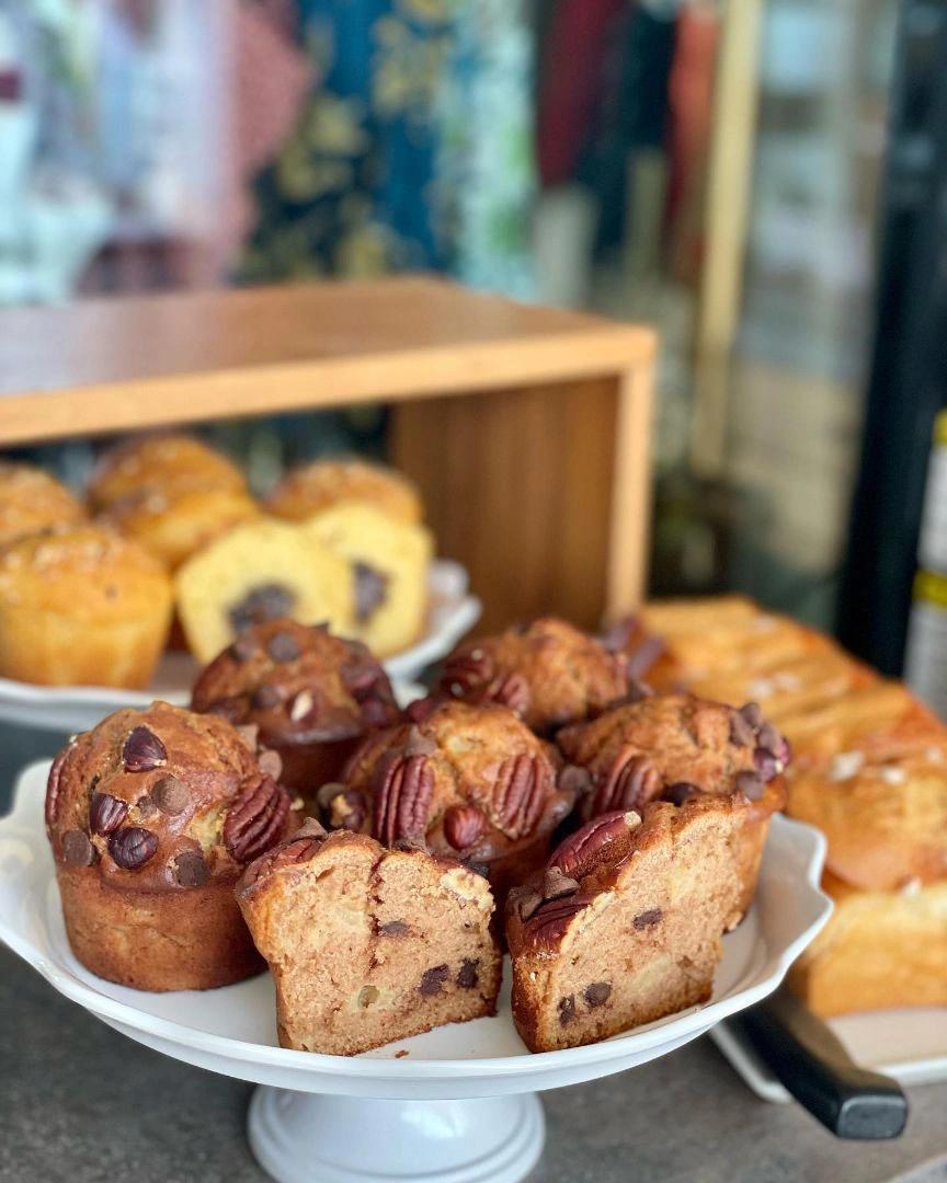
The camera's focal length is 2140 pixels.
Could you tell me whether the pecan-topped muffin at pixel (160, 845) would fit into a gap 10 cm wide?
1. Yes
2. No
1
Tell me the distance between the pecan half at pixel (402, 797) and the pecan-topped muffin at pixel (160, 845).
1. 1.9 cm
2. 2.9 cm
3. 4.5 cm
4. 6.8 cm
4
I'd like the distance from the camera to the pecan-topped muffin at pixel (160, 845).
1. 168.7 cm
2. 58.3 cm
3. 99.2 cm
2
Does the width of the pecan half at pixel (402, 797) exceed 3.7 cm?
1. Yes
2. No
2
